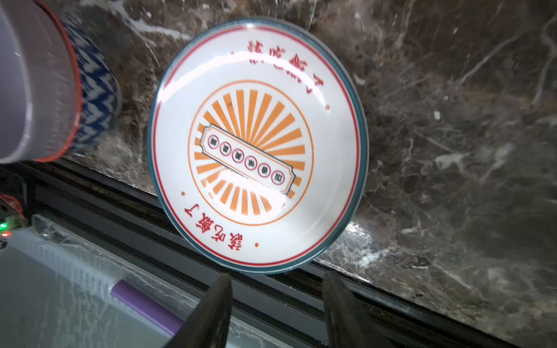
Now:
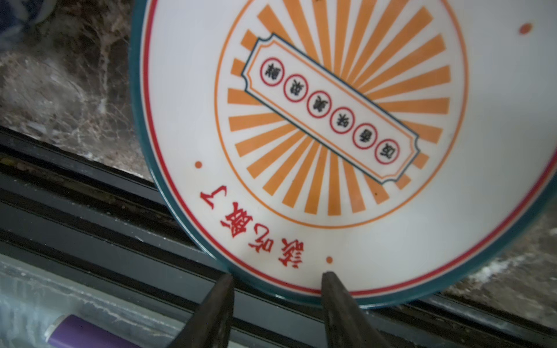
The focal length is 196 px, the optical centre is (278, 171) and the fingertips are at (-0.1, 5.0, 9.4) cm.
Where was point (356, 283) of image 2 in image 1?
[268, 260]
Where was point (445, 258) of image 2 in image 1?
[315, 240]
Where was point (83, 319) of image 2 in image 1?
[128, 283]
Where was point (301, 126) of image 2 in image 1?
[231, 168]
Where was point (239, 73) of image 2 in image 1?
[198, 144]
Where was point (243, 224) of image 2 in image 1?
[208, 225]
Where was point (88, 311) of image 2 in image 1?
[130, 277]
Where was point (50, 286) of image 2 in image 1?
[112, 261]
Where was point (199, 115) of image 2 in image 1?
[181, 164]
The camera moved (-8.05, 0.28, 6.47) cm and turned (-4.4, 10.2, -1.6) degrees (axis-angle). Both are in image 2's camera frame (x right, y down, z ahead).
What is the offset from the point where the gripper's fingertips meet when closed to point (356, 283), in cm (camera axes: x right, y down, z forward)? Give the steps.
In image 1: (268, 260)
Lens distortion: small
Corrected for the turn = (268, 260) rotated by (4.4, -10.2, 1.6) degrees = (231, 244)
Shift in x = 231 - 356 = -125 px
Pixels from centre = 231 - 278 = -47 px
Depth = (focal length × move right - pixels from centre × move ahead) / shift = (196 × (-8.05) - (-47) × 6.47) / (-125) = (-1577.8 - (-304.09)) / (-125) = -1273.71 / (-125) = 10.2 cm
Right of the camera ≈ 4.0 cm
Down from the camera ≈ 5.4 cm
From the fingertips = (right, down, depth) - fingertips = (4.0, 5.4, 10.2) - (-0.1, 5.0, 9.4) = (4.1, 0.4, 0.8) cm
Would closing now pinch that exact spot? maybe
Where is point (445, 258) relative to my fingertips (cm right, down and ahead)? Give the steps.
In image 1: (315, 240)
Lens distortion: small
Corrected for the turn = (315, 240) rotated by (4.4, -10.2, 1.6) degrees = (278, 223)
Shift in x = 278 - 445 = -167 px
Pixels from centre = 278 - 278 = 0 px
Depth = (focal length × move right - pixels from centre × move ahead) / shift = (196 × (-8.05) - 0 × 6.47) / (-167) = (-1577.8 - 0) / (-167) = -1577.8 / (-167) = 9.4 cm
Right of the camera ≈ 8.0 cm
Down from the camera ≈ 3.9 cm
From the fingertips = (right, down, depth) - fingertips = (8.0, 3.9, 9.4) - (-0.1, 5.0, 9.4) = (8.1, -1.1, 0.0) cm
Would closing now pinch that exact spot? no
